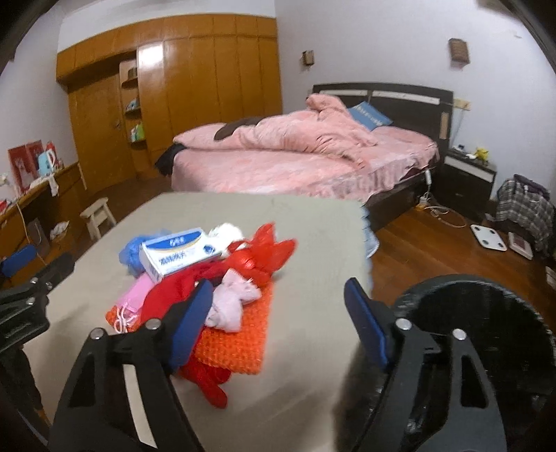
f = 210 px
<question>Measure the straight-line distance from the spot at pixel 318,96 to the spot at pixel 368,132.
(1) 0.346 m
(2) 0.498 m</question>
<answer>(2)</answer>
<question>closer to camera: the spot at pixel 346,221 or the spot at pixel 368,132?
(1) the spot at pixel 346,221
(2) the spot at pixel 368,132</question>
<answer>(1)</answer>
<question>What's the depth to the spot at pixel 274,106?
(1) 1.516 m
(2) 3.247 m
(3) 0.708 m
(4) 6.955 m</question>
<answer>(2)</answer>
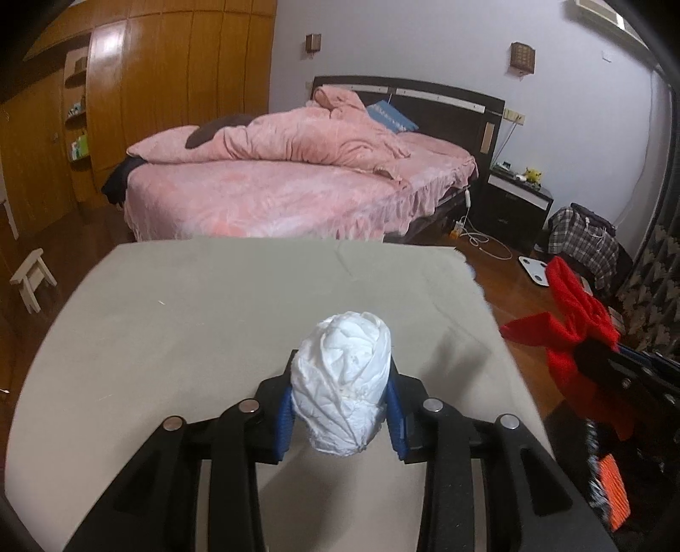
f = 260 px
<question>Measure the straight-line distance from the spot at pixel 400,345 to the spot at pixel 232,297.
(1) 0.615 m
(2) 0.178 m
(3) 0.330 m</question>
<answer>(2)</answer>
<question>closer to camera: the spot at pixel 201,350 or the spot at pixel 357,284?
(1) the spot at pixel 201,350
(2) the spot at pixel 357,284</question>
<answer>(1)</answer>
<question>What's the depth to the spot at pixel 392,406?
(1) 0.086 m
(2) 0.168 m
(3) 0.328 m</question>
<answer>(1)</answer>
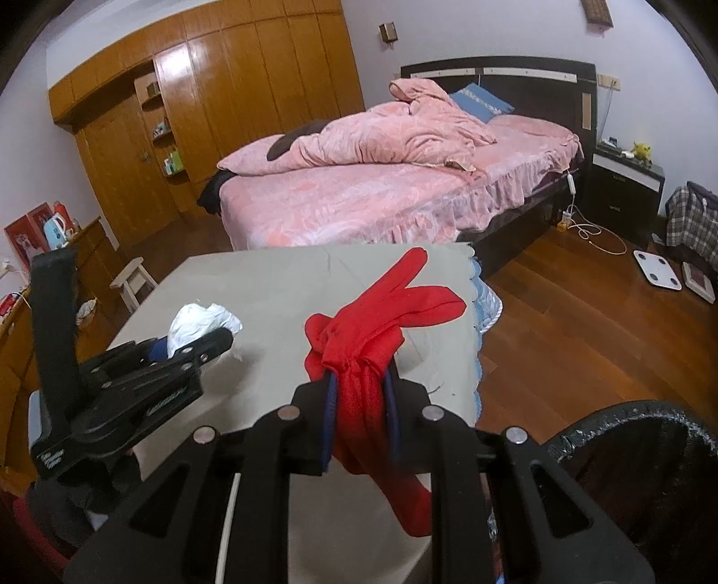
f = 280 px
<question>Measure the straight-line distance from the spot at pixel 527,226 to the spot at pixel 174,161.
(1) 2.145 m
(2) 3.233 m</question>
<answer>(2)</answer>
<question>closer to camera: the spot at pixel 508,312 or the spot at pixel 300,97?
(1) the spot at pixel 300,97
(2) the spot at pixel 508,312</question>
<answer>(2)</answer>
<question>What's the depth to the spot at pixel 186,165?
(1) 2.289 m
(2) 1.498 m</question>
<answer>(1)</answer>
